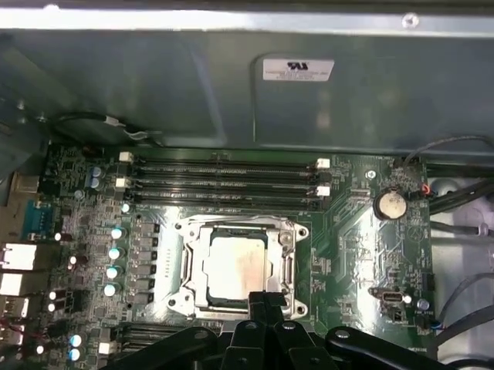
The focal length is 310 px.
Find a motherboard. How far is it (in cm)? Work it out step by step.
Location: (151, 242)
Edge pixels: (217, 150), (217, 330)
Apparent size = 330 - 150 = 180 px
Real size: about 13.7 cm
Depth = focal length * real size / apparent size = 310 * 13.7 / 180 = 23.6 cm
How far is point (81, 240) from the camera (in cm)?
23.9
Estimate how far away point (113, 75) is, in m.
0.154
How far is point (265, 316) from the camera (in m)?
0.131
